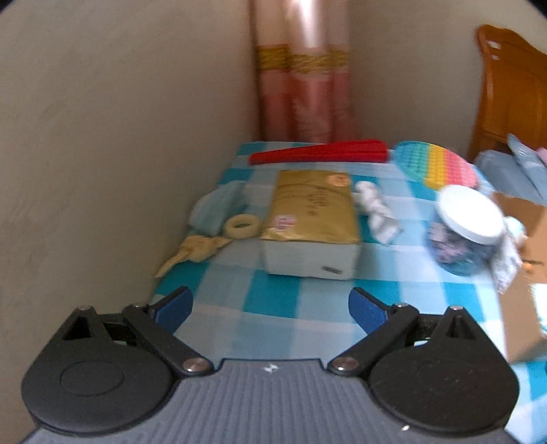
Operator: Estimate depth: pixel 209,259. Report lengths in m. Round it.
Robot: 0.31 m
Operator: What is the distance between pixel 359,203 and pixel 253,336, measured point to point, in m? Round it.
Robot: 0.24 m
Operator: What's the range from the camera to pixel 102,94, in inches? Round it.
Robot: 6 in
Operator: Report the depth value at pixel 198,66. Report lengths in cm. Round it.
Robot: 31 cm
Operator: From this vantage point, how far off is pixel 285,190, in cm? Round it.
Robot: 30 cm
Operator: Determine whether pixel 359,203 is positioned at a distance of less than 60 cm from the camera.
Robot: yes
